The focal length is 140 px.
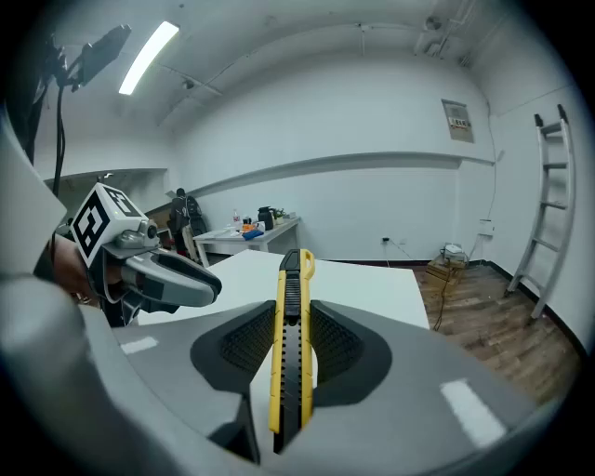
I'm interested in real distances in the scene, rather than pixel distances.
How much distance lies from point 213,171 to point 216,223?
3.367 ft

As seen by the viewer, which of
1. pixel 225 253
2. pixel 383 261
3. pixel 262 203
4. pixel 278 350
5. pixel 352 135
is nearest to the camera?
pixel 278 350

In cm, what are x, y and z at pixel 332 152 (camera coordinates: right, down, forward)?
(41.8, -100.2, 153.9)

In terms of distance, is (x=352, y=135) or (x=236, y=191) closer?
(x=352, y=135)

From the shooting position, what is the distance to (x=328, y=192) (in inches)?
68.80

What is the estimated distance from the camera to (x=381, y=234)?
5.429 ft

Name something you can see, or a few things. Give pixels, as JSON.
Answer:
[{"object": "yellow-and-black plastic utility knife", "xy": [289, 353]}]

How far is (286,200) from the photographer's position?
6.474 ft

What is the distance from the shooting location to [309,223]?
1957 mm

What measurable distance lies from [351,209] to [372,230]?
376 mm

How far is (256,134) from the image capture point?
5.834ft

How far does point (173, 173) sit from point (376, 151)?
4341mm

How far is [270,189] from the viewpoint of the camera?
2016 mm

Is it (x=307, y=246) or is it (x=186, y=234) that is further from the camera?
(x=186, y=234)

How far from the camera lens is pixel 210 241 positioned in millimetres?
1362

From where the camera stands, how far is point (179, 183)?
2.699 metres

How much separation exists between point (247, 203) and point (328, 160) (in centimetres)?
141.5

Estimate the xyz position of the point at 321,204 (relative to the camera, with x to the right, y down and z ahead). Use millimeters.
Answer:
(309, -417, 1823)
